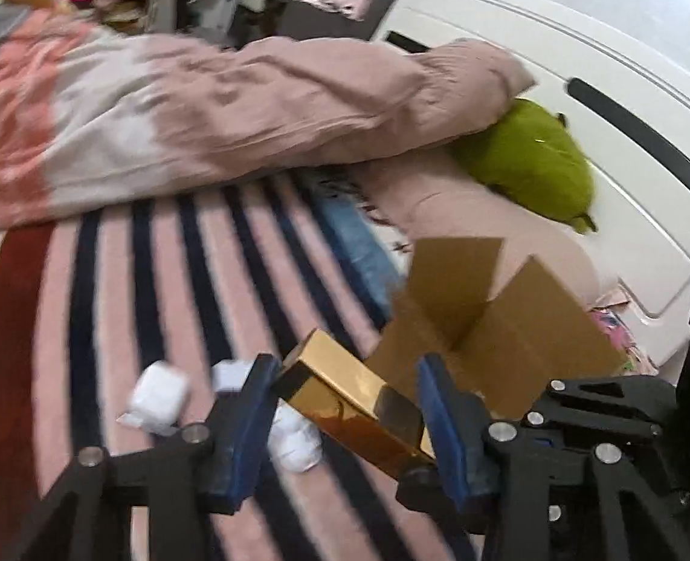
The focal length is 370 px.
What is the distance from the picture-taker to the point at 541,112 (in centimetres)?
67.7

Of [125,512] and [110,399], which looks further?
[110,399]

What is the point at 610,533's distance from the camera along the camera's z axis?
0.147 ft

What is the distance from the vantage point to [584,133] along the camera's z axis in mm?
701

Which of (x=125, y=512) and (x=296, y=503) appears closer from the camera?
(x=125, y=512)

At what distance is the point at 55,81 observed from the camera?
32.1 centimetres

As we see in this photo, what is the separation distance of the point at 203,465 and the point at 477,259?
1.032ft

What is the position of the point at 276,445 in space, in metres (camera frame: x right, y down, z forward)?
(-0.059, 0.143, 0.295)

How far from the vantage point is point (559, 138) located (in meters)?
0.646

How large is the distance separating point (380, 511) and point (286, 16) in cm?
151.2

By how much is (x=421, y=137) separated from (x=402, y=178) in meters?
0.083

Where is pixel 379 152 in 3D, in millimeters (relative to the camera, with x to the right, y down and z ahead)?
(62, -229, 634)

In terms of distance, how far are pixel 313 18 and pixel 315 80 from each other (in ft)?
3.200

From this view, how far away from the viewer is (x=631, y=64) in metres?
0.568

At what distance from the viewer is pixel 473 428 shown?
0.085 m

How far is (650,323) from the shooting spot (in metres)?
0.586

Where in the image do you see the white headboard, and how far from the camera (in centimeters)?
(622,111), 61.2 centimeters

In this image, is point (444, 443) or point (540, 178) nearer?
point (444, 443)
